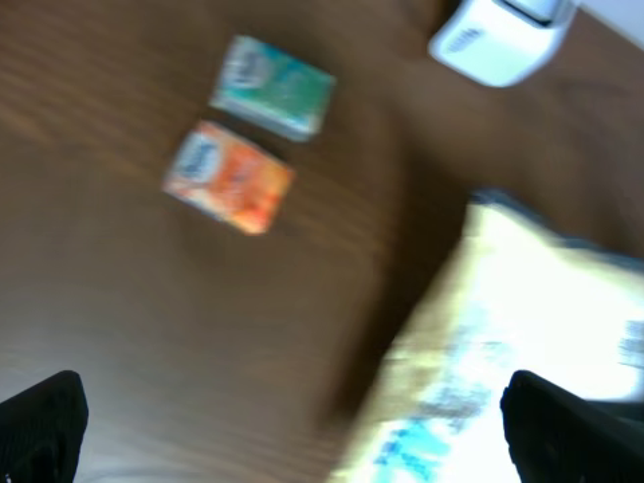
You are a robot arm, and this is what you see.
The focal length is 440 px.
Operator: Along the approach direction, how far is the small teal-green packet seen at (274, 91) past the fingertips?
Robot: Looks like 258 millimeters.
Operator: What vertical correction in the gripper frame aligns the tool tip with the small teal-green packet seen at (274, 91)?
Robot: It's 32 millimeters up.
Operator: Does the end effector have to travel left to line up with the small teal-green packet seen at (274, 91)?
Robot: Yes.
